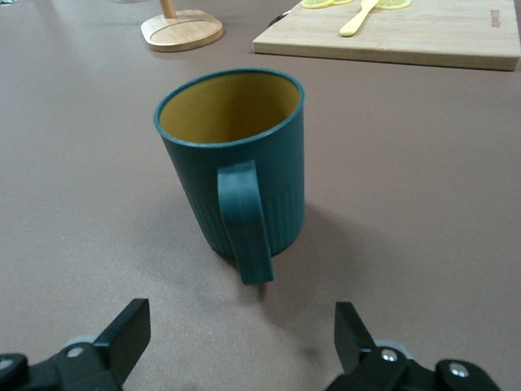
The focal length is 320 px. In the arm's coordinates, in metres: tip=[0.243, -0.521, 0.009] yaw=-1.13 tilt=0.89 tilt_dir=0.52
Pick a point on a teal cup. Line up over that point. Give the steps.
Teal cup: pixel (230, 125)
Spot straight below the gripper: (248, 332)
Error right in the picture ≈ -0.005 m
Error up in the picture ≈ 0.118 m
Picture right, in the arm's axes = (cos(yaw), sin(yaw)) = (cos(-1.13), sin(-1.13)) = (0.427, -0.904)
Picture up, in the arm's axes = (-sin(yaw), cos(yaw)) = (0.904, 0.427)
Move = error right × picture right + error up × picture up = -0.005 × (0.427, -0.904) + 0.118 × (0.904, 0.427) = (0.105, 0.055) m
Target = tip + move = (0.243, -0.521) + (0.105, 0.055) = (0.348, -0.466) m
Distance to move = √(0.105² + 0.055²) = 0.119 m
Already lined up (within 0.02 m)? 0.119 ≥ 0.02, so no
